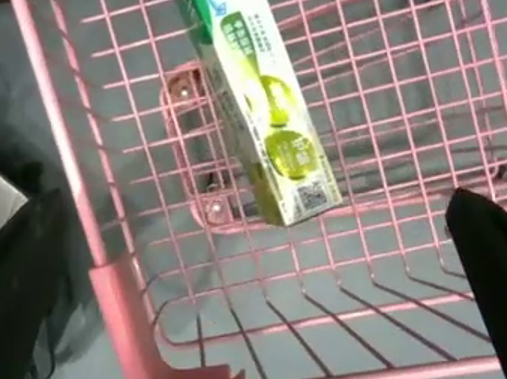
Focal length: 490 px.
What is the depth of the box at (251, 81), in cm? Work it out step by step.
Real span ≈ 5.1 cm
Opposite edges: (218, 94), (291, 66)
Apparent span = √((291 - 218)² + (94 - 66)²) = 78 px
Depth = focal length × real span / apparent span = 490 × 5.1 / 78 = 32.0 cm
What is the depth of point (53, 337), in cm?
95.1
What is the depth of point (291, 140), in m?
0.319
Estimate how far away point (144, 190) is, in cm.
98.0
